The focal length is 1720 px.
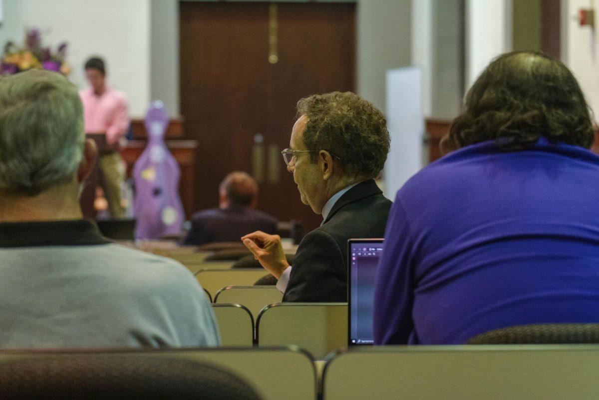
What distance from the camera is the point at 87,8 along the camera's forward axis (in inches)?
757

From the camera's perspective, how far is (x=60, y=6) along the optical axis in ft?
63.1

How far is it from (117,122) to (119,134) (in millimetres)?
219

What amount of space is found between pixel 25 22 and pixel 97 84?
11.3 feet

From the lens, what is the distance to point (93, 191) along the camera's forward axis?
1473 centimetres

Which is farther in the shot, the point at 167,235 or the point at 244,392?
the point at 167,235

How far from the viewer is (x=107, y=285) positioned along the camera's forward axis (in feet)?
7.91

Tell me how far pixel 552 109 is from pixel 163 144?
14.0m

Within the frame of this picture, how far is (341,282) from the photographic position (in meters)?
4.00

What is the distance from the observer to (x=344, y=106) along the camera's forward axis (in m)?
4.62

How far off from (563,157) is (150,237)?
44.0 ft

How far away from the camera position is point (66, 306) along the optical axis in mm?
2414

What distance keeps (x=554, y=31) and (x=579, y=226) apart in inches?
434

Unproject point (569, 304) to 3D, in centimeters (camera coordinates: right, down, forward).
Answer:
(46, 18, 292)

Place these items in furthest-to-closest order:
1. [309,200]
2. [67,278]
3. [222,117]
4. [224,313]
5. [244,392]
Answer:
1. [222,117]
2. [309,200]
3. [224,313]
4. [67,278]
5. [244,392]

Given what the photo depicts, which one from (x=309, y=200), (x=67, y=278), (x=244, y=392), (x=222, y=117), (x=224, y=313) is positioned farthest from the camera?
(x=222, y=117)

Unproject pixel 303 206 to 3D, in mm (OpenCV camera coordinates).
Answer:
(52, 82, 21062)

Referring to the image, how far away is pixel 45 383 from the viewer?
6.12 ft

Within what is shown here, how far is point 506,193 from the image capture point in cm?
305

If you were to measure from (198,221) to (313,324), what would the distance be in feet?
26.8

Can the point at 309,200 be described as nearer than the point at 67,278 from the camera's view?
No

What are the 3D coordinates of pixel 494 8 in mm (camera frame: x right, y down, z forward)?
(1835, -1797, 16156)
